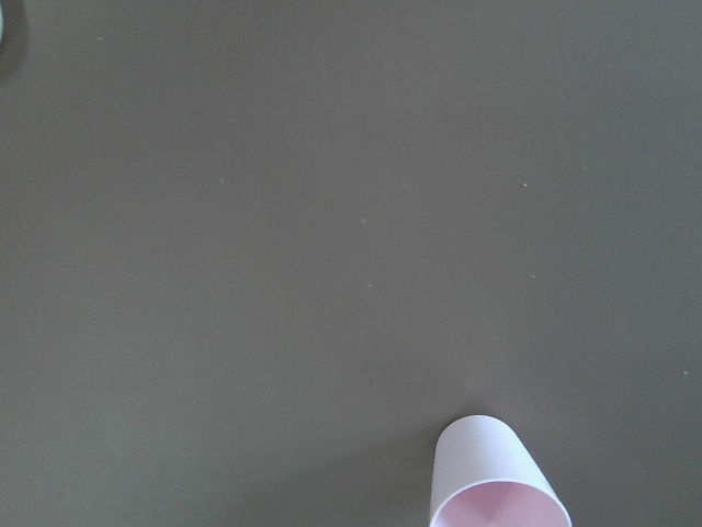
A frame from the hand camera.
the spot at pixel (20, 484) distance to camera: 0.398 m.
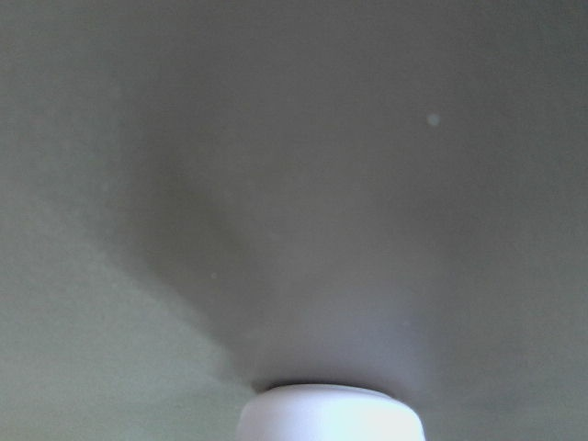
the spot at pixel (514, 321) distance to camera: 0.087 m.
